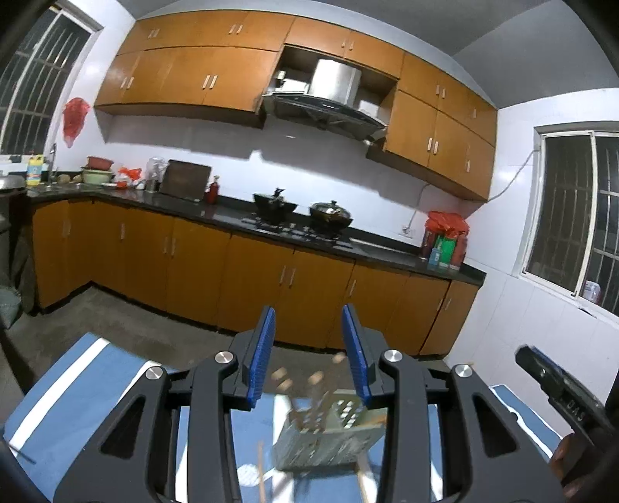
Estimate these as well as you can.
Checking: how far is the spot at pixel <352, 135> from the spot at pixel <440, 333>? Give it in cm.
I'd say 176.9 centimeters.
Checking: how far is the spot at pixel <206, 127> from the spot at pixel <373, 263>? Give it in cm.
I'd say 171.0 centimeters.
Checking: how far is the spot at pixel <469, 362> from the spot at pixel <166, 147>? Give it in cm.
I'd say 313.8 centimeters.
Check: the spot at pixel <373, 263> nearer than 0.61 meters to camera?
no
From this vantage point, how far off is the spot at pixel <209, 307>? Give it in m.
The spot at pixel <209, 307> sits about 1.431 meters away.
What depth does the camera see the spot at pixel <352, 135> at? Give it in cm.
175.3 centimeters or so.
